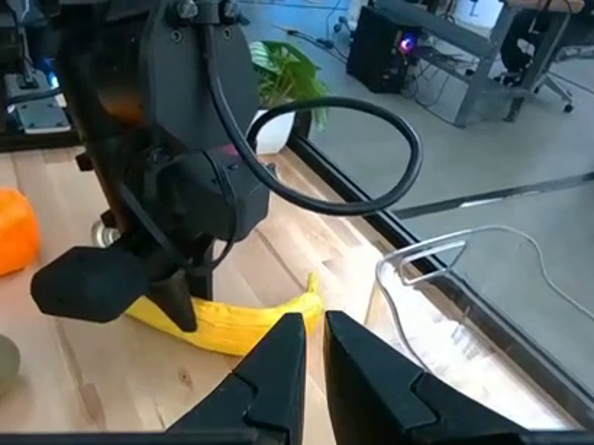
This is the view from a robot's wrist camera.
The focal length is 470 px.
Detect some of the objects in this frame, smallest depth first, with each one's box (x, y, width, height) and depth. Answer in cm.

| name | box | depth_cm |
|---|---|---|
| gray workbench | [375, 0, 209, 128] | 296.5 |
| black computer tower | [346, 6, 73, 87] | 334.8 |

